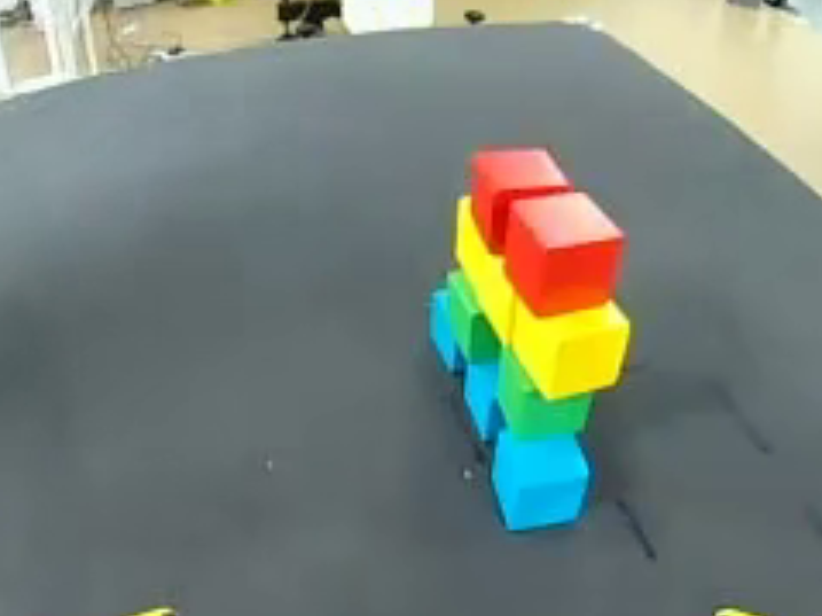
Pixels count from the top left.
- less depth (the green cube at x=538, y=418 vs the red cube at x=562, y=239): The red cube.
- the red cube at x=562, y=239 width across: 3.8 cm.
